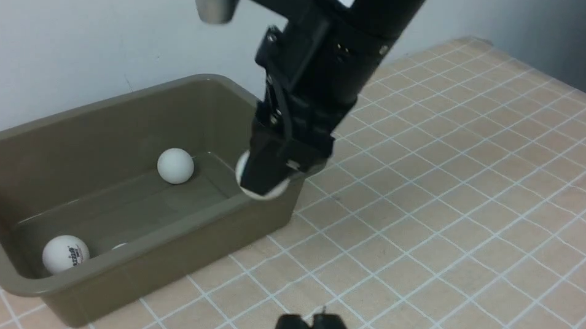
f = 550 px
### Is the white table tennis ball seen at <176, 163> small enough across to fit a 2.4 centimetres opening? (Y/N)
N

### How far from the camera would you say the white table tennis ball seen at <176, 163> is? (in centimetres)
62.3 centimetres

